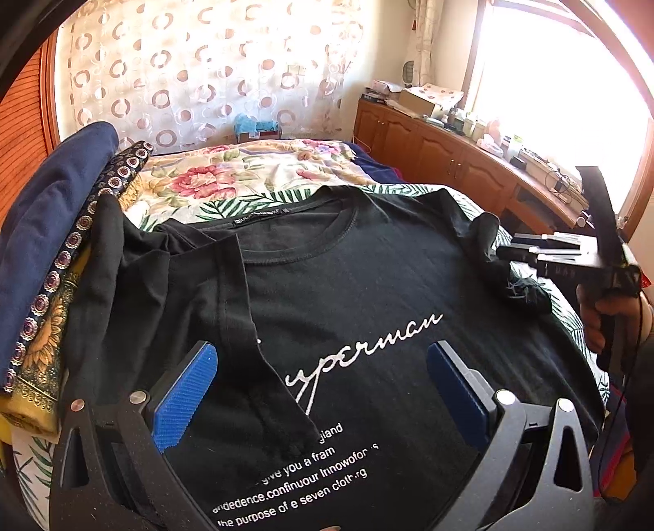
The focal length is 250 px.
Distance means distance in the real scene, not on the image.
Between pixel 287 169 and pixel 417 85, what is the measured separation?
1.491 metres

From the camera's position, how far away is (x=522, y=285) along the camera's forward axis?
0.217 meters

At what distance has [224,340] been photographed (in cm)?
14.0

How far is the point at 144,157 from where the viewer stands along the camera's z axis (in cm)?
20.5

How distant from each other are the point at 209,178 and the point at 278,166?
11.09 inches

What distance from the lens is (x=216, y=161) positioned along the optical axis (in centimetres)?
92.5

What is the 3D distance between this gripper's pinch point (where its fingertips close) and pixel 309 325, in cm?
4.4

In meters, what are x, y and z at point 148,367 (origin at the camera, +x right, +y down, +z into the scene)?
(-0.109, 0.059, 0.125)

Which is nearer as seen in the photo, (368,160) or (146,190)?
(146,190)

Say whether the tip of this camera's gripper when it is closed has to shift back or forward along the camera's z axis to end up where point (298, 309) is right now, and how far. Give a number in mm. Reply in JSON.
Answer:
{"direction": "forward", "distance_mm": 51}

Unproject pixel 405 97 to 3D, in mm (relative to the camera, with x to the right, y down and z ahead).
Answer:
(607, -1263, 1402)

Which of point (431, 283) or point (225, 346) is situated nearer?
point (225, 346)

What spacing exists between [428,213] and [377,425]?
10.62 inches

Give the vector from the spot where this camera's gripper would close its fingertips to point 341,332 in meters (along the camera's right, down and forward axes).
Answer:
(0.015, 0.006, 0.043)

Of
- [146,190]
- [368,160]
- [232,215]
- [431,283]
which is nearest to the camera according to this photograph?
[431,283]

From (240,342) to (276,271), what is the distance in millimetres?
77

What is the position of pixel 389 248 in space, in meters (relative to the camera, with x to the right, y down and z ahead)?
(0.070, -0.027, 0.248)

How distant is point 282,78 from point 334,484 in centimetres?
202.4

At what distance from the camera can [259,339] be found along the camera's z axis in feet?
0.523

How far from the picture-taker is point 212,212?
10.11 inches

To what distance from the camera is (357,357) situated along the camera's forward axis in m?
0.162

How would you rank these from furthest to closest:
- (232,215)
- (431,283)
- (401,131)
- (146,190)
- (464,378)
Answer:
(401,131) → (146,190) → (232,215) → (431,283) → (464,378)

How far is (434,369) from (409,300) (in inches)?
4.33

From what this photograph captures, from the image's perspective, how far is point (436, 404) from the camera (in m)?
0.142

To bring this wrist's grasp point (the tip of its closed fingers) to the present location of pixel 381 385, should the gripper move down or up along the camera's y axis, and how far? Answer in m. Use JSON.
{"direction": "down", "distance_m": 0.037}

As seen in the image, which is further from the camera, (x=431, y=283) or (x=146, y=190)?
(x=146, y=190)

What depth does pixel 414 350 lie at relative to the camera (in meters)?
0.171
